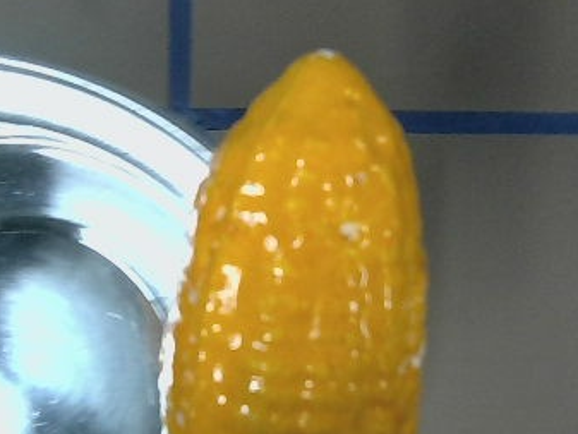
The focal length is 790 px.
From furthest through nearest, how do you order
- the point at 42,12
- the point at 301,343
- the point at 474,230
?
1. the point at 474,230
2. the point at 42,12
3. the point at 301,343

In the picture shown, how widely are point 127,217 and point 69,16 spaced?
119mm

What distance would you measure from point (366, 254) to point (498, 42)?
0.881 ft

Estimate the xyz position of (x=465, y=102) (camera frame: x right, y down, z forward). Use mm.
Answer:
(78, -51, 361)

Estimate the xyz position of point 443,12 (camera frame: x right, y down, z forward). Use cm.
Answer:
(6.8, -9.0, 35.8)

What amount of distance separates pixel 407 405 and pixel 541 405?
27.7 cm

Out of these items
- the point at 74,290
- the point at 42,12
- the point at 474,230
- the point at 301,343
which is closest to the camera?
the point at 301,343

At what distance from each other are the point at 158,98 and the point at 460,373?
0.185 meters

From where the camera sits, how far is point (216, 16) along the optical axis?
35.0 cm

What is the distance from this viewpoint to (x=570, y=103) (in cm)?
36.5

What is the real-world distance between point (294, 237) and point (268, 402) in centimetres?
2.4

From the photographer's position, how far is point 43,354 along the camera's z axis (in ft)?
0.954

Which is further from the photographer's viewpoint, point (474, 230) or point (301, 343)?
point (474, 230)

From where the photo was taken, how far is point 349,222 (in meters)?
0.118

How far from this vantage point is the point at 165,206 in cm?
26.5

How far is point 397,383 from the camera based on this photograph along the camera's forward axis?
119 millimetres

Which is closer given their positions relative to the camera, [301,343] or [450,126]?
[301,343]

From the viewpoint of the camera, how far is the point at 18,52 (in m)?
0.343

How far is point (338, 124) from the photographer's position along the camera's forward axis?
0.402 ft

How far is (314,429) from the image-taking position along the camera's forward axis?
0.115m

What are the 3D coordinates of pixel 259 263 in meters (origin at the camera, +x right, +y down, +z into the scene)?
(-0.004, 0.007, 0.117)

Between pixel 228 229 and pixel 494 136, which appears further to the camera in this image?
pixel 494 136

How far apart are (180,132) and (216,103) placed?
5.71 inches
